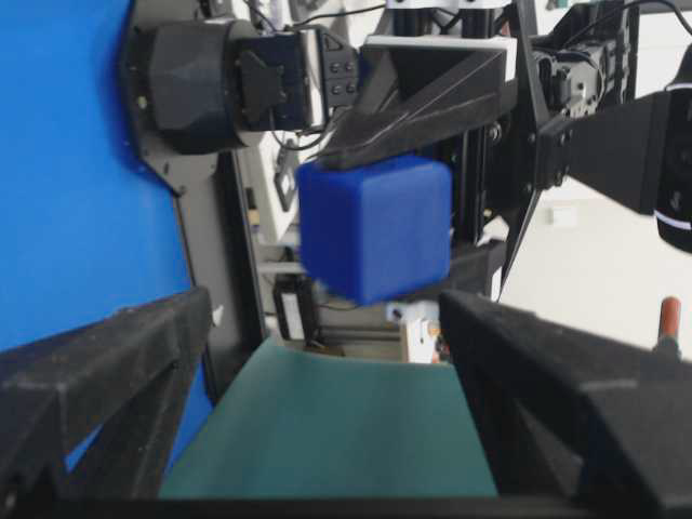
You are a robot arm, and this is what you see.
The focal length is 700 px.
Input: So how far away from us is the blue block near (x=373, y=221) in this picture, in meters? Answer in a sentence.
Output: Relative to the camera, the blue block near (x=373, y=221) sits at a depth of 0.22 m.
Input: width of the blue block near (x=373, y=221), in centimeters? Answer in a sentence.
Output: Edge to edge, the blue block near (x=373, y=221) spans 5 cm.
